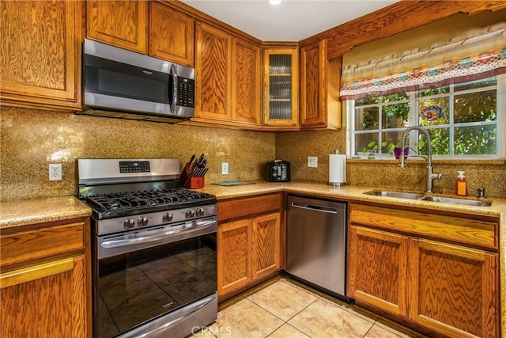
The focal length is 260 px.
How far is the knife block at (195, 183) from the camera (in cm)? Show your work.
Edge pixels: (184, 184), (204, 183)
Physical span ~ 17.5 cm
Apparent span = sqrt((204 - 184)**2 + (184 - 183)**2) = 20 px
Distance = focal length * physical span / apparent span = 260 * 17.5 / 20 = 227.5 cm
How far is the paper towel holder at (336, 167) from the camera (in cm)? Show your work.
Edge pixels: (337, 149), (337, 186)
Physical span ~ 34.9 cm
Apparent span = 186 - 149 = 37 px
Distance = focal length * physical span / apparent span = 260 * 34.9 / 37 = 245.2 cm
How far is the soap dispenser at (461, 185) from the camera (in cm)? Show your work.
Edge pixels: (461, 170), (461, 196)
Physical span ~ 18.2 cm
Apparent span = 196 - 170 = 26 px
Distance = focal length * physical span / apparent span = 260 * 18.2 / 26 = 182.0 cm
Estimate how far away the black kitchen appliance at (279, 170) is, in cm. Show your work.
Edge pixels: (265, 170), (290, 170)
Physical span ~ 26.9 cm
Apparent span = 290 - 265 = 25 px
Distance = focal length * physical span / apparent span = 260 * 26.9 / 25 = 279.8 cm
